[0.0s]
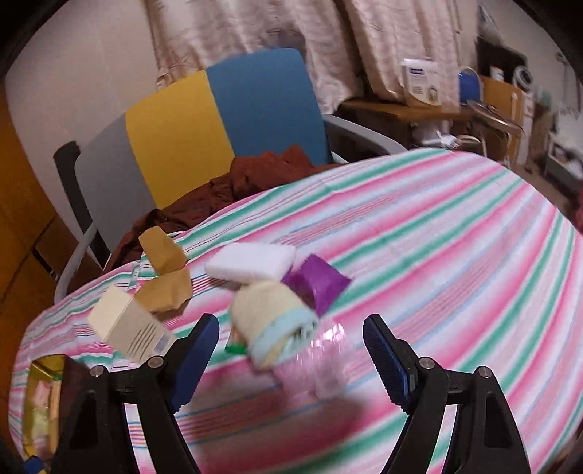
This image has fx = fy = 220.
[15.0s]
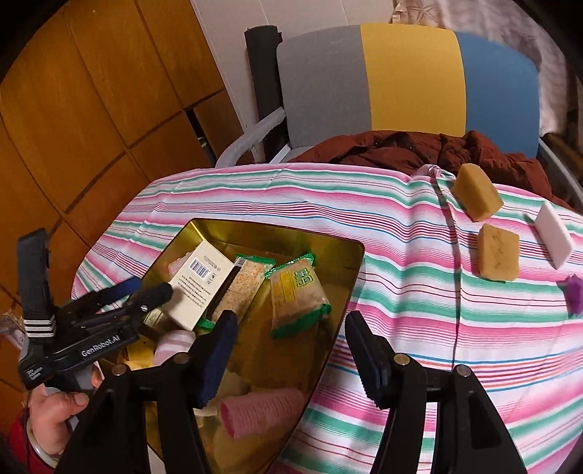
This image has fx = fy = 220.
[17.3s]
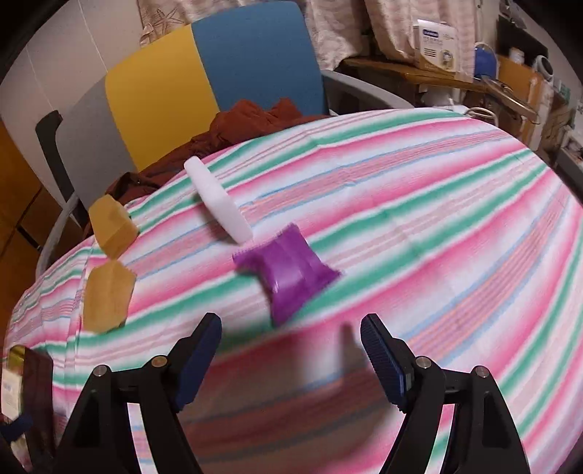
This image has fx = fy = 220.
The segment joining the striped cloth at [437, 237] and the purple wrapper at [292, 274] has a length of 12.8 centimetres.
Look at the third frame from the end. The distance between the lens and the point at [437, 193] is 30.3 centimetres.
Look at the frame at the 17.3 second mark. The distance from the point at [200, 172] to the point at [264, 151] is 11.0 centimetres.
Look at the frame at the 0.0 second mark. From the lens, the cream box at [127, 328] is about 14.9 centimetres away.
